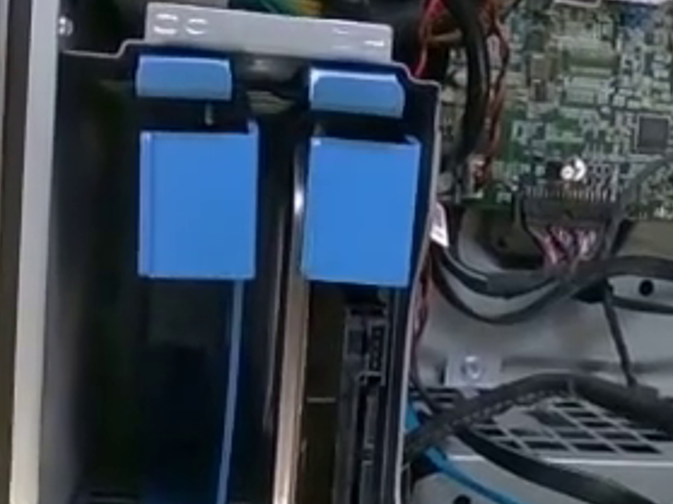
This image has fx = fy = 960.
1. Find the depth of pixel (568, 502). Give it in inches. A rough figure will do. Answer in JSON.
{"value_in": 10}
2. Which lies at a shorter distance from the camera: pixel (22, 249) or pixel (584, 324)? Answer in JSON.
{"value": "pixel (22, 249)"}
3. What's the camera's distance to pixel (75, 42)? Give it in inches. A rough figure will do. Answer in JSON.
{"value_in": 6}
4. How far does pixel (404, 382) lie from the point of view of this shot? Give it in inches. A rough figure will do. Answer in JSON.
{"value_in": 7}
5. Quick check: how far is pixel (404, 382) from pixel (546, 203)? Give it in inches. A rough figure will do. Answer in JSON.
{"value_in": 6}
